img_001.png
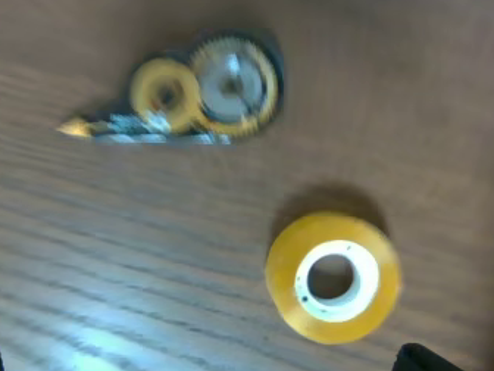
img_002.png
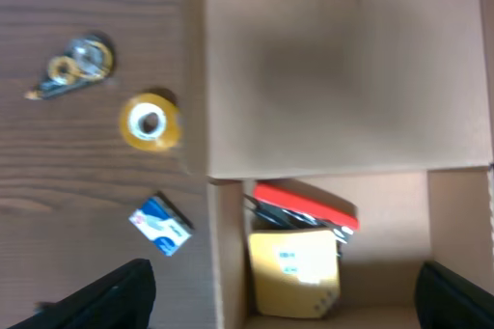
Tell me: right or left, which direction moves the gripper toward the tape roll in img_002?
left
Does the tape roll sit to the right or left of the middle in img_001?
right
